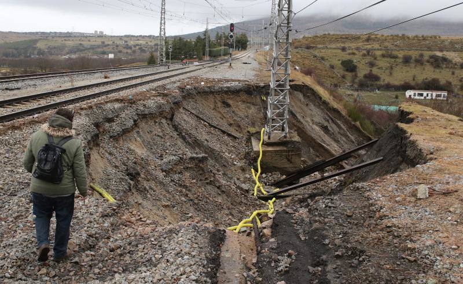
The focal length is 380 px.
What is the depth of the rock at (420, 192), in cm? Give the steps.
Opposite edges: (421, 184), (421, 199)
Real size ~ 27.7 cm
Size in the image = 199 - 184 = 15 px
Distance from the camera = focal length * real size / size in the image = 380 * 27.7 / 15 = 701.7 cm
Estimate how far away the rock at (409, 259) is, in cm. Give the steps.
Opposite edges: (401, 256), (416, 260)
Real size ~ 22.4 cm
Size in the image = sqrt((416 - 401)**2 + (260 - 256)**2) = 16 px
Distance from the camera = focal length * real size / size in the image = 380 * 22.4 / 16 = 532.0 cm
